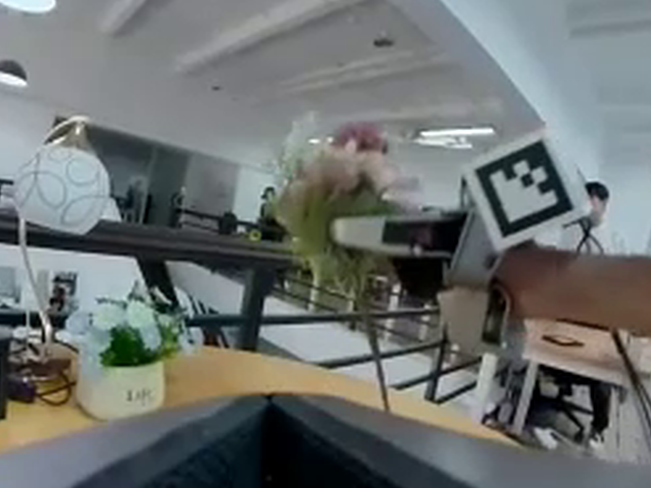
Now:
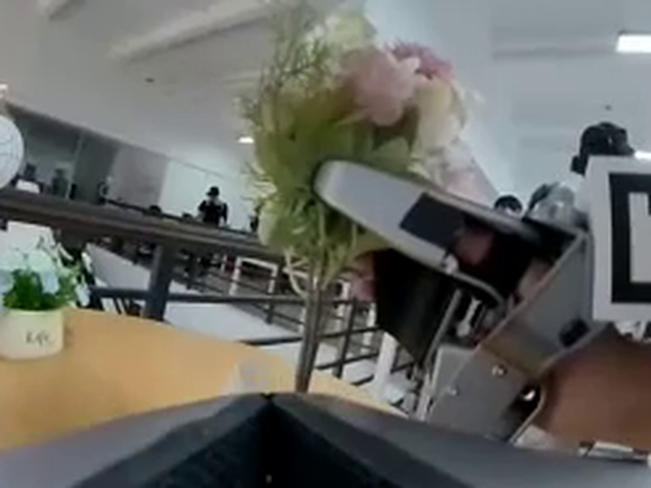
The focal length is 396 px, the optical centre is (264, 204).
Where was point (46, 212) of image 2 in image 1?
[132, 242]
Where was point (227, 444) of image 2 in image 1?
on the gripper
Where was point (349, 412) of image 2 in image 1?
on the gripper
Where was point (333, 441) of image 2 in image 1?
on the gripper
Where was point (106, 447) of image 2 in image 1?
on the gripper
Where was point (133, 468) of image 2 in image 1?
on the gripper
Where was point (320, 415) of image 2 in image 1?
on the gripper
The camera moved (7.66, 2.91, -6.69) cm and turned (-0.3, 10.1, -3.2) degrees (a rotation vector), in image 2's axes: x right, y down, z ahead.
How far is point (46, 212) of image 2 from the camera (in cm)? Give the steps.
Match in image 1: (132, 242)
Lens distortion: too large to triangulate
Estimated depth: about 81.3 cm
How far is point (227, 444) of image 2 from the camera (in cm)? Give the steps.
Match in image 1: it moves with the camera, so can't triangulate
Estimated depth: about 8.5 cm
